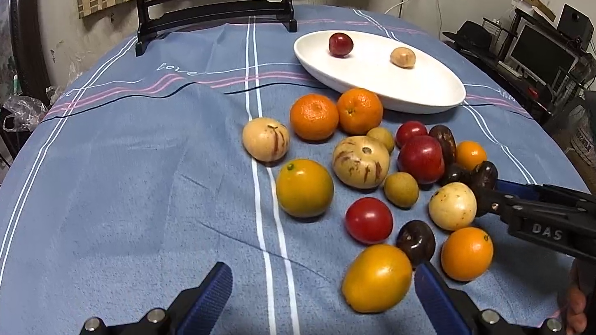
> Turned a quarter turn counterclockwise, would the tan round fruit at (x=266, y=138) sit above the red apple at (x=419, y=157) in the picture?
no
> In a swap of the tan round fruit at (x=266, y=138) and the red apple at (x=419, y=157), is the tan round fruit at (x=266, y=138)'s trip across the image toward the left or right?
right
